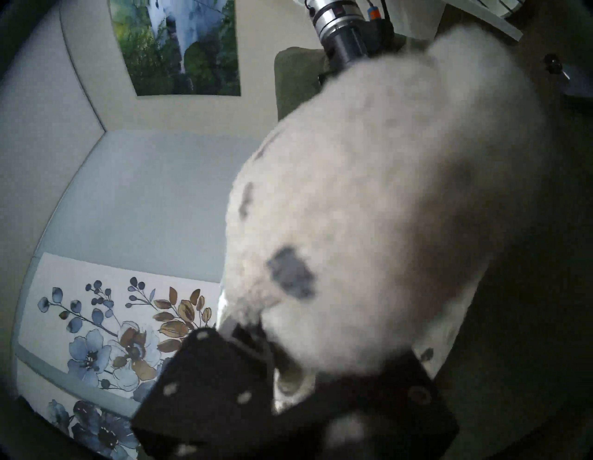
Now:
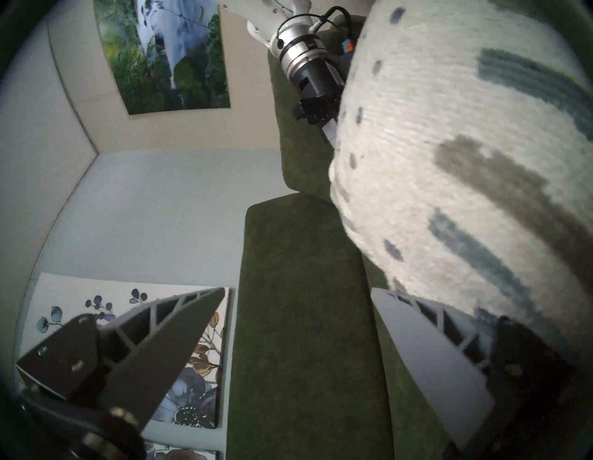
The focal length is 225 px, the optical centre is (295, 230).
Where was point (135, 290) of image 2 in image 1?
[134, 278]
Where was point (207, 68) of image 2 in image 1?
[218, 54]
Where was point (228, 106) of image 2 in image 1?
[238, 94]
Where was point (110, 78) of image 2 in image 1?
[119, 58]
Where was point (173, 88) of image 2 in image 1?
[183, 72]
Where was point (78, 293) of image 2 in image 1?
[79, 276]
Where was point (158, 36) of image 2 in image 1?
[169, 19]
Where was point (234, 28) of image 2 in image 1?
[249, 15]
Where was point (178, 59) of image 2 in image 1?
[189, 43]
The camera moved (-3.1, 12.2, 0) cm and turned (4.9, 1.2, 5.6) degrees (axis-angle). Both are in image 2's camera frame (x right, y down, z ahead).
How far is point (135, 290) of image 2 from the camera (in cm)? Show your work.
In image 1: (134, 278)
Lens distortion: too large to triangulate
Depth by eye ~ 105.2 cm
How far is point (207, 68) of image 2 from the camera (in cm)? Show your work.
In image 1: (218, 54)
Lens distortion: too large to triangulate
Depth by eye ~ 130.5 cm
